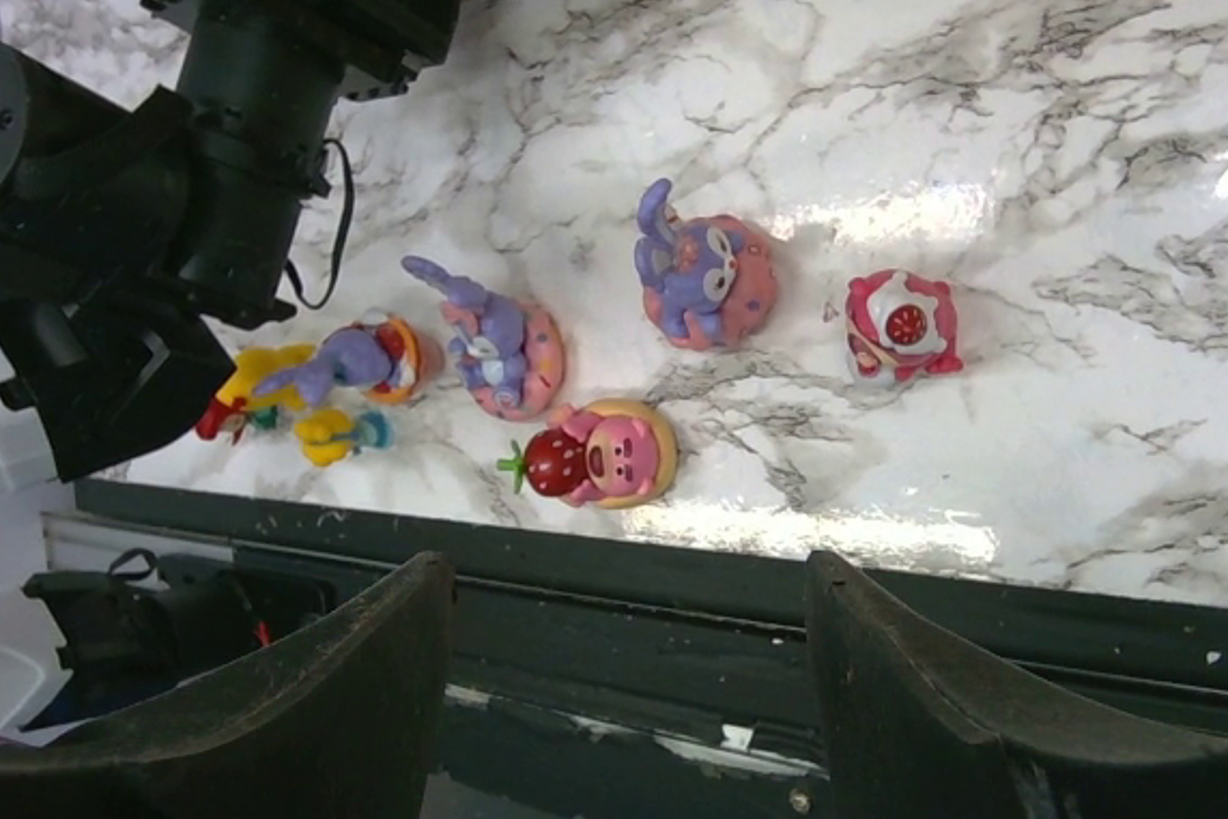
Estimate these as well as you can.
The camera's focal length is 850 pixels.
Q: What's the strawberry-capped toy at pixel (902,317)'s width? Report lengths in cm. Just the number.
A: 4.0
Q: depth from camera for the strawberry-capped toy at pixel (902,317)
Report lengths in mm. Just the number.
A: 276
